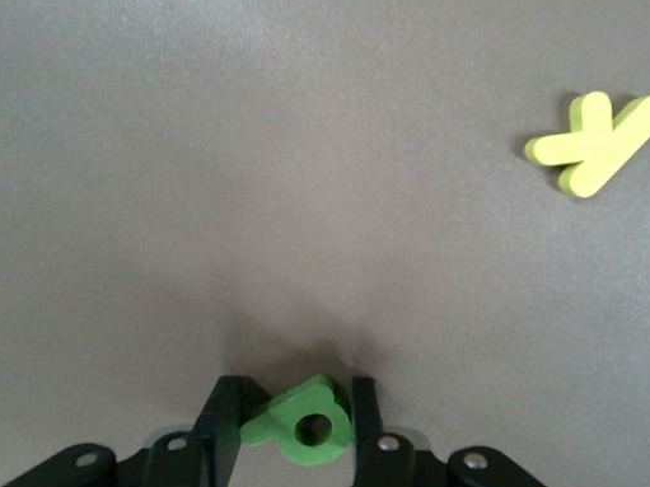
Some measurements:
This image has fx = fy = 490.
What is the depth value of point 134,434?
0.162 meters
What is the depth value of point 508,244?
0.144 meters
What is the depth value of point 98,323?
0.156 meters
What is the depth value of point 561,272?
0.145 meters
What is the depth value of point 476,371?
0.151 meters
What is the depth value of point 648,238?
0.142 meters
